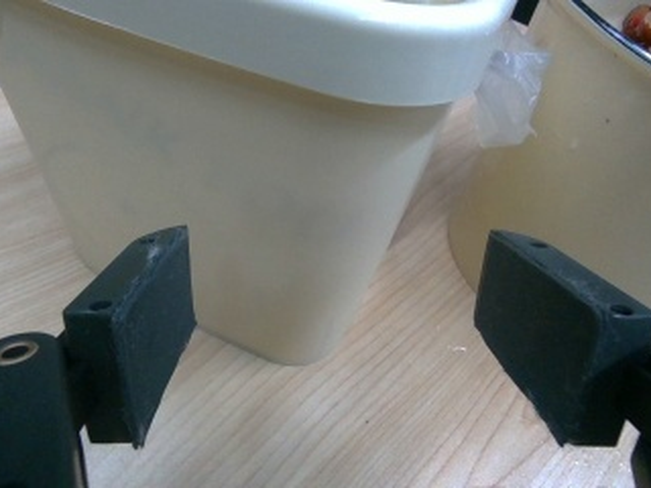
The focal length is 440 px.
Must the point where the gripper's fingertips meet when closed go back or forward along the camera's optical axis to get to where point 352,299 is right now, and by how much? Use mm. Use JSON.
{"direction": "forward", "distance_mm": 51}

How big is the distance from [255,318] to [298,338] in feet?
0.062

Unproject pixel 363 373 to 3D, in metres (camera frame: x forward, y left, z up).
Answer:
(0.194, -0.016, -0.056)

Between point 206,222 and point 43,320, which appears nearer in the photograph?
point 206,222

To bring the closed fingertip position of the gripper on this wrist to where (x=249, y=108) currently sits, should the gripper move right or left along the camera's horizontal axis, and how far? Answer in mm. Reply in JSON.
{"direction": "left", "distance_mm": 19}

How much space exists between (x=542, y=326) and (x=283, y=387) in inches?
4.87

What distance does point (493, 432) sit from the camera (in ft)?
0.613

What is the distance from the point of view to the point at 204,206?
13.4 centimetres

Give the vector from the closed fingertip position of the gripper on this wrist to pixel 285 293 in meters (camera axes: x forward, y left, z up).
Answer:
(0.037, 0.015, -0.009)

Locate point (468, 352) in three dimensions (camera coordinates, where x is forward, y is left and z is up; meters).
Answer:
(0.211, -0.066, -0.051)

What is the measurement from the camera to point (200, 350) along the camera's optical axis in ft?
0.616

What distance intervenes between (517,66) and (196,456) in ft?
0.547

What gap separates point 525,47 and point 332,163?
0.074 meters

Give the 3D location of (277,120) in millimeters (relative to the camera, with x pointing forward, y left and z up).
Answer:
(102, 11, 28)

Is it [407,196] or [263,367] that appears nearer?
[407,196]

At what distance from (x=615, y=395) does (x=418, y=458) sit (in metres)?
0.116

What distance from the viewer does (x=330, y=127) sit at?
9.9 centimetres

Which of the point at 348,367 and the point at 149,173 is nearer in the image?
the point at 149,173

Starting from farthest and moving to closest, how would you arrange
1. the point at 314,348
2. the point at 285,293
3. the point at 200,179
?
the point at 314,348, the point at 285,293, the point at 200,179

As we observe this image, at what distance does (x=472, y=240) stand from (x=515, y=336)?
0.147m

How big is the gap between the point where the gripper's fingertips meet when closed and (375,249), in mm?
33

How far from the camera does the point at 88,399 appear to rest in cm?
6.7

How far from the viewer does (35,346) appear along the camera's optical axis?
62mm

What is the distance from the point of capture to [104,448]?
0.156m

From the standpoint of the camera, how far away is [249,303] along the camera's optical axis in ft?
0.535

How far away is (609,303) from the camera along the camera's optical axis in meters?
0.073

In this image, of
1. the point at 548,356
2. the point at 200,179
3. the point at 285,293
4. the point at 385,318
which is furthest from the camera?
the point at 385,318
